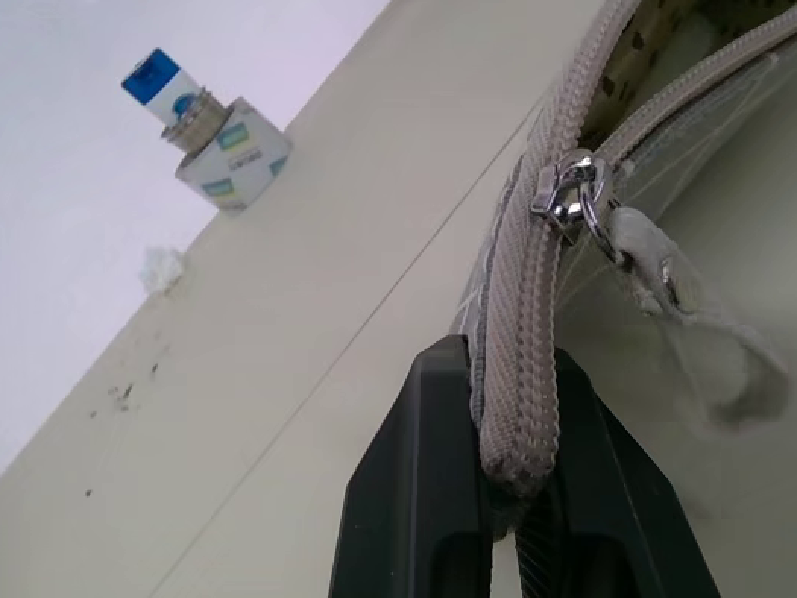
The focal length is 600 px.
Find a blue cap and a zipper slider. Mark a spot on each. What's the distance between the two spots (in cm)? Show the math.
Blue cap: pixel (158, 69), depth ≈ 48.2 cm
Zipper slider: pixel (576, 201), depth ≈ 7.2 cm
Gap across the image ≈ 29.7 cm
Depth gap = 48.2 − 7.2 = 41.0 cm
Straight-line distance = √(gap across the image² + depth gap²) = √(29.7² + 41.0²) = 50.6 cm
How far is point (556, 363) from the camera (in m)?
0.073
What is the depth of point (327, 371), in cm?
29.0
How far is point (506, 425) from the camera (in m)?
0.064
